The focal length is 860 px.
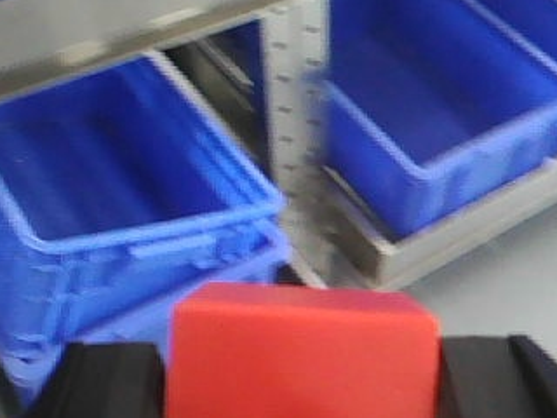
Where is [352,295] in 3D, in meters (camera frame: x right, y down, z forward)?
(0.010, 0.012, 0.121)

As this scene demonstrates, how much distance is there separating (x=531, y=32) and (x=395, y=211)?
49.4 centimetres

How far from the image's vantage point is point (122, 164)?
125.6 centimetres

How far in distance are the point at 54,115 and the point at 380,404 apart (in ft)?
4.079

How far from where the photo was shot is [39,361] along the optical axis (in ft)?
3.007

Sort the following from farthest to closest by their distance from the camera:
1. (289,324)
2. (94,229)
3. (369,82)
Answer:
(369,82), (94,229), (289,324)

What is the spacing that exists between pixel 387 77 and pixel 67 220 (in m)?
0.651

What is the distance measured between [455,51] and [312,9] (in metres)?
0.457

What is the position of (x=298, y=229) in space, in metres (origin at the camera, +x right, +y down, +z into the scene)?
(0.031, 0.030, 1.309)

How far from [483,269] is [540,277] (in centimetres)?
9.7

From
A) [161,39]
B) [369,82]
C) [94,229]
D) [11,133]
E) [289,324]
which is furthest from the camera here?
[369,82]

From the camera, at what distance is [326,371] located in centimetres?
10.8

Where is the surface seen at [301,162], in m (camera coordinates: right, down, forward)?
(0.034, -0.067, 1.234)

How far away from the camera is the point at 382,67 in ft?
5.077

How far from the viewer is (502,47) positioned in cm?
136.3

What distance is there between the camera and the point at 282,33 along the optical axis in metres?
1.080

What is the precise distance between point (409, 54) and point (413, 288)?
1.390ft

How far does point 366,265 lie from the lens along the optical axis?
1.284 metres

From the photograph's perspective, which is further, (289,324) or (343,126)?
(343,126)

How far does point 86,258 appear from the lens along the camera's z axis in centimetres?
87.9

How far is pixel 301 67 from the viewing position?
1130mm

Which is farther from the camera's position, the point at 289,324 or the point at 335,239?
the point at 335,239
